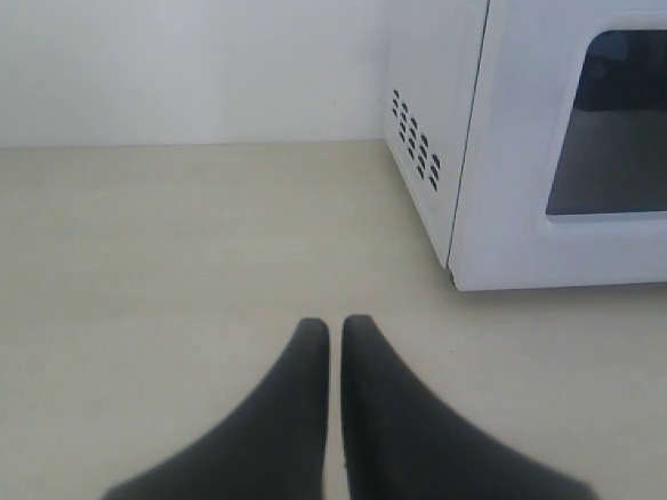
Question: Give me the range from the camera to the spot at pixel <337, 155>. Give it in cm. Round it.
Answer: Somewhere near 63 centimetres.

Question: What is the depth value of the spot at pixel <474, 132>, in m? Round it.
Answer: Estimated at 0.33 metres.

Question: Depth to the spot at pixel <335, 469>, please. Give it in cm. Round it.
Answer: 31 centimetres or so.

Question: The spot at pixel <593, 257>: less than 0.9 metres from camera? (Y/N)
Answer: Y.

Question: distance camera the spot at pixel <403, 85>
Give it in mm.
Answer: Looks like 505 millimetres.

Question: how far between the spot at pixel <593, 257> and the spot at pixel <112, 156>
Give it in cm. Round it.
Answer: 50 centimetres or so.

